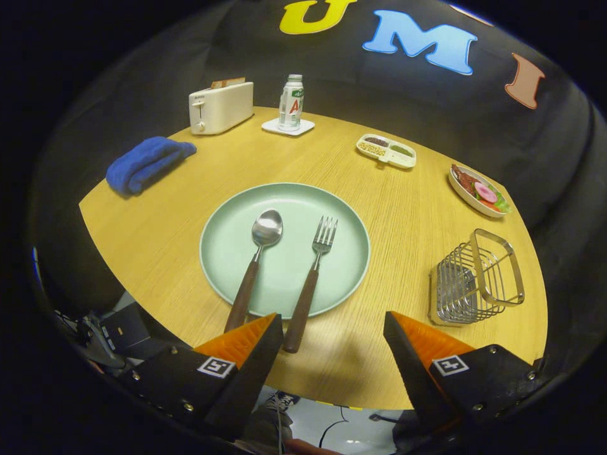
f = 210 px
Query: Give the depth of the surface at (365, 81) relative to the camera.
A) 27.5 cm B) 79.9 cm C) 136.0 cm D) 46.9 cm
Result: D
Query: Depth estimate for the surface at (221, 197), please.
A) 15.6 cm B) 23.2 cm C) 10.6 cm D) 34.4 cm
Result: D
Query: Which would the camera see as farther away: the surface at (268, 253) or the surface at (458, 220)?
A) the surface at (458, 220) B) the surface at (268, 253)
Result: A
